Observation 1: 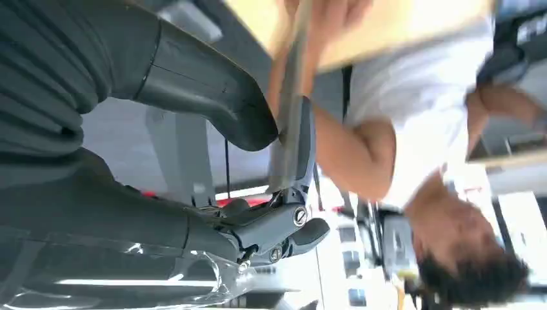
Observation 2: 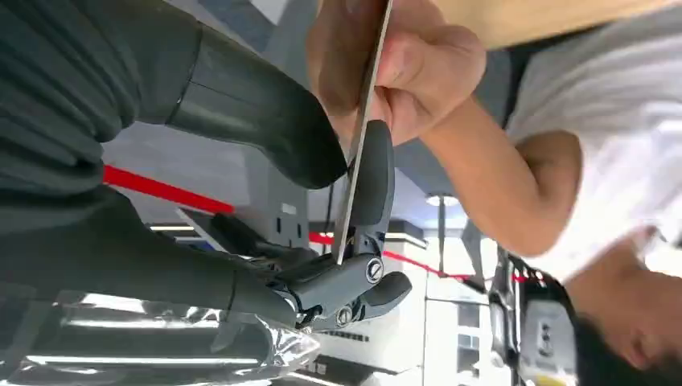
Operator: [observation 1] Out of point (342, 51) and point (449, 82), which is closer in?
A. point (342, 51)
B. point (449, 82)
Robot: A
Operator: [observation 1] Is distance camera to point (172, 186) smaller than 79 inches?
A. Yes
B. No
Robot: A
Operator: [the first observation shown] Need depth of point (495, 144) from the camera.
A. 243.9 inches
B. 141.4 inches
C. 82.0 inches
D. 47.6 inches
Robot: C
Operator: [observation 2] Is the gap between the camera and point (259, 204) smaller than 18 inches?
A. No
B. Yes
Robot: A
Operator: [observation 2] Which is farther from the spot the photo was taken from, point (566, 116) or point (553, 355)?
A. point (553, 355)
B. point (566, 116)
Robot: A
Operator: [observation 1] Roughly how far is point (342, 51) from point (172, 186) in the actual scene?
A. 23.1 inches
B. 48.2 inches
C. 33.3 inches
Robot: C
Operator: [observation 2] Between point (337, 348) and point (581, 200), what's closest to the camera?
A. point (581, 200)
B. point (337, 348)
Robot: A
